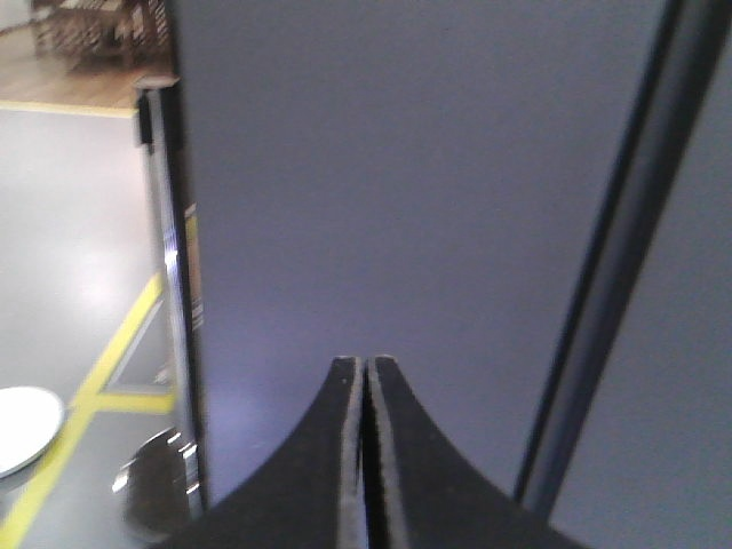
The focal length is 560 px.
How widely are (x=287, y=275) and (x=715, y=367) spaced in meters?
0.463

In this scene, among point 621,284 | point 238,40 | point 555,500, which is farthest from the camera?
point 555,500

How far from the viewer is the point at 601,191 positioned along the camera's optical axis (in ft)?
1.659

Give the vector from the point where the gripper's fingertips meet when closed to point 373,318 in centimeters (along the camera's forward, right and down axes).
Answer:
(45.2, 1.0, 3.5)

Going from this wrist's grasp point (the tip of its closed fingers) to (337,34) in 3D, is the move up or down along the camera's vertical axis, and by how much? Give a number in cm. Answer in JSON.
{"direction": "up", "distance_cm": 20.2}

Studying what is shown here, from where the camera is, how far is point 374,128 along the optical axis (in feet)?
1.561

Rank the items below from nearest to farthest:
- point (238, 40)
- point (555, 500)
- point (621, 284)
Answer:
1. point (238, 40)
2. point (621, 284)
3. point (555, 500)

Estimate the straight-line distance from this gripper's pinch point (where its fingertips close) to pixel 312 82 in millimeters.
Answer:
380

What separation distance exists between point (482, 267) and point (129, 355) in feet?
4.525

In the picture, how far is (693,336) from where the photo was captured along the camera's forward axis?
1.912 feet

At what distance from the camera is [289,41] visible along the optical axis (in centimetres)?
44.2

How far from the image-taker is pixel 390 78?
0.455m

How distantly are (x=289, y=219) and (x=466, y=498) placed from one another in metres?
0.460

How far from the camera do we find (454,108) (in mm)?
467

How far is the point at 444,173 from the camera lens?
49.6 cm

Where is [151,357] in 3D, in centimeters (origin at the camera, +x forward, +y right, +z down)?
(163.8, -61.1, 29.6)

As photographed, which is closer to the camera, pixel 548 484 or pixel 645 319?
pixel 645 319

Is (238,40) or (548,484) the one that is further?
(548,484)

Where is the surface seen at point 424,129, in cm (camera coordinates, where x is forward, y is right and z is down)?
(47.6, 5.2, -10.6)

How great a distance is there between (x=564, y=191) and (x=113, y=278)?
72.14 inches

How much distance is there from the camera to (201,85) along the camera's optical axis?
1.506 ft

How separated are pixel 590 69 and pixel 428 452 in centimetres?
44.7

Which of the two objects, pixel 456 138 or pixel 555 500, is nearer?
pixel 456 138

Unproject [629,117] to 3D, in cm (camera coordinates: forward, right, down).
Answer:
(47.4, 22.3, -11.6)

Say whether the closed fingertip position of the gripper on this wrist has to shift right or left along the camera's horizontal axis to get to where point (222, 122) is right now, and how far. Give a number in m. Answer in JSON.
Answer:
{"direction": "left", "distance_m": 0.118}

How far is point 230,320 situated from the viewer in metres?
0.573

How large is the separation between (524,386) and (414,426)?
0.567 meters
